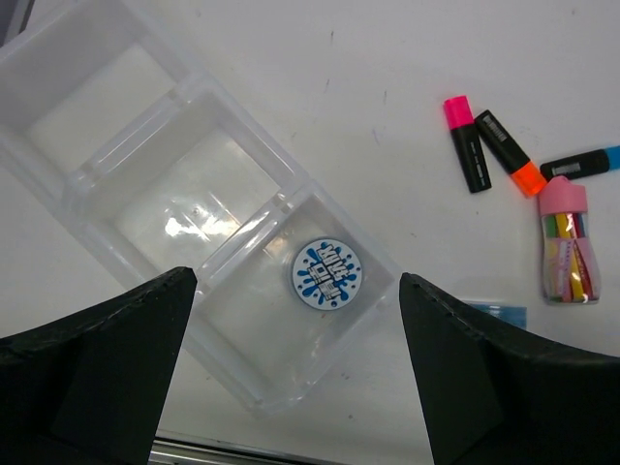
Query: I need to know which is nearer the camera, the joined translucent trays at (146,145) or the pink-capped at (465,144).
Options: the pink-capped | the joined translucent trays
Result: the joined translucent trays
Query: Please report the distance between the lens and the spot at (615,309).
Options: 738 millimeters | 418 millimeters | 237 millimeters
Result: 418 millimeters
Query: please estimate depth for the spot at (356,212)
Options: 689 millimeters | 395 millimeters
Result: 395 millimeters
